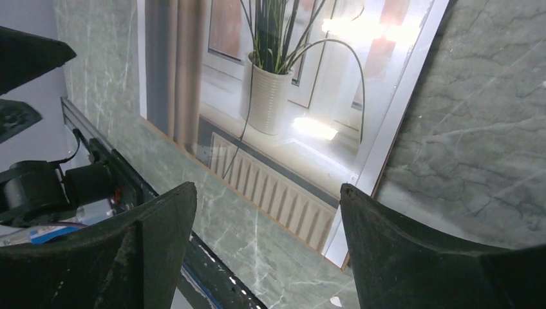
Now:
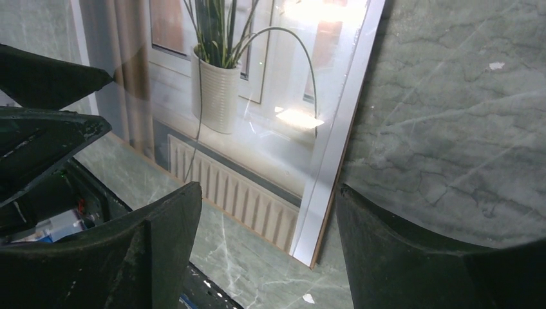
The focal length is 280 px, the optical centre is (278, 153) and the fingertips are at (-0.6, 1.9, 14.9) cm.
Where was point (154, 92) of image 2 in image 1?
[205, 92]
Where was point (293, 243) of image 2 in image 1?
[326, 243]
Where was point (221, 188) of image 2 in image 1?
[260, 186]
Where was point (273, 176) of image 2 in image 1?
[313, 177]
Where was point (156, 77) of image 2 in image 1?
[208, 79]
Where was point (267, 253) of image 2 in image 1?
[298, 252]
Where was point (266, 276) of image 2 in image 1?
[294, 276]
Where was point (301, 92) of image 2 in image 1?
[350, 99]
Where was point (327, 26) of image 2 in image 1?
[381, 41]
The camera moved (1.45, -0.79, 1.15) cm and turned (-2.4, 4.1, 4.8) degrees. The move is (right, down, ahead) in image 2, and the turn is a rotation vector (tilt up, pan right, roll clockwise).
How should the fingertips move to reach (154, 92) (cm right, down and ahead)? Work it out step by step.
In image 1: (205, 92)
Lens distortion: small
With the camera's turn undone = (205, 92) rotated by (2.4, -4.1, -4.8) degrees = (177, 85)
Parallax in x = 177 - 154 = 23 px
Pixels from centre = 177 - 278 = -101 px
Depth = (focal length * move right - pixels from centre * move ahead) / parallax = (280 * 1.45 - (-101) * 1.15) / 23 = (406 - (-116.15)) / 23 = 522.15 / 23 = 22.7 cm
Right of the camera = (x - centre x) * depth / focal length = (154 - 278) * 22.7 / 280 = -10.1 cm
Down from the camera = (y - centre y) * depth / focal length = (92 - 153) * 22.7 / 280 = -4.9 cm
Offset = (right, down, depth) - fingertips = (-10.1, -4.9, 22.7) - (-0.6, 1.9, 14.9) = (-9.5, -6.8, 7.8) cm
Between the fingers? no
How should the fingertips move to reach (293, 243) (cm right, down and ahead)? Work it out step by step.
In image 1: (326, 243)
Lens distortion: small
With the camera's turn undone = (326, 243) rotated by (2.4, -4.1, -4.8) degrees = (312, 226)
Parallax in x = 312 - 293 = 19 px
Pixels from centre = 312 - 278 = 34 px
Depth = (focal length * move right - pixels from centre * move ahead) / parallax = (280 * 1.45 - 34 * 1.15) / 19 = (406 - 39.1) / 19 = 366.9 / 19 = 19.3 cm
Right of the camera = (x - centre x) * depth / focal length = (293 - 278) * 19.3 / 280 = 1.0 cm
Down from the camera = (y - centre y) * depth / focal length = (243 - 153) * 19.3 / 280 = 6.2 cm
Offset = (right, down, depth) - fingertips = (1.0, 6.2, 19.3) - (-0.6, 1.9, 14.9) = (1.6, 4.3, 4.4) cm
Between the fingers? no
